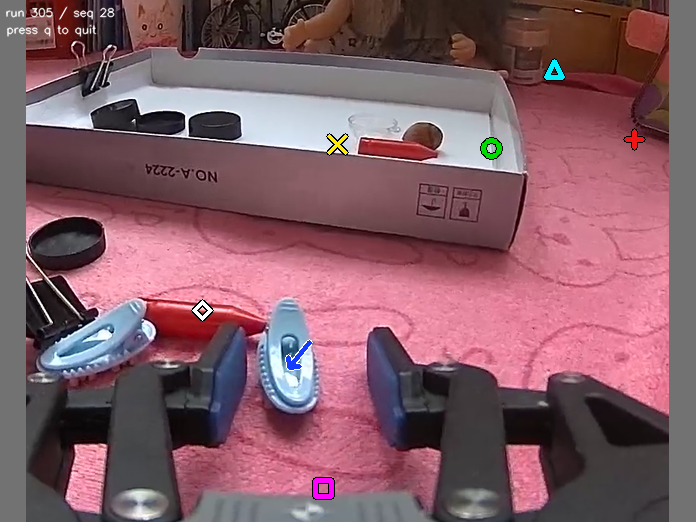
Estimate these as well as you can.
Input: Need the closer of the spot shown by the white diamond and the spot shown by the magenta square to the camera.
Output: The spot shown by the magenta square
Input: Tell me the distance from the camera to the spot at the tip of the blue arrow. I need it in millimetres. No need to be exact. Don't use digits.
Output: One hundred fifty-eight millimetres
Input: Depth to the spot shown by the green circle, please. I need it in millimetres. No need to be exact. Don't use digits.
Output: Three hundred fifty-four millimetres
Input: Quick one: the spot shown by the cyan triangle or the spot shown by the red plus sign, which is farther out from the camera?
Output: The spot shown by the cyan triangle
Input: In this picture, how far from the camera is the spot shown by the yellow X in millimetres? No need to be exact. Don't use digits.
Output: Three hundred fifty-three millimetres
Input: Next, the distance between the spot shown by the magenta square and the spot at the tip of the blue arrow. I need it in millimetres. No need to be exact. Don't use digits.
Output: Thirty-six millimetres
